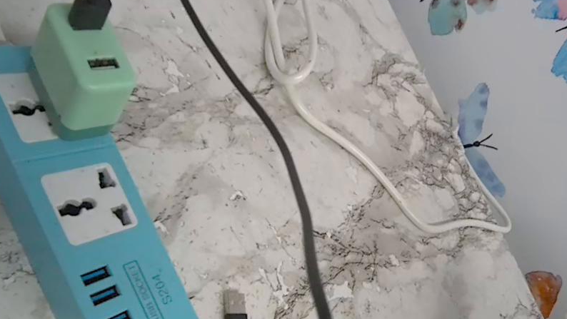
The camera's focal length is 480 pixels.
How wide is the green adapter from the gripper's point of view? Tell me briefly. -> I'd estimate 46 millimetres.
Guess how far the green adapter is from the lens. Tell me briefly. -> Its depth is about 204 millimetres.
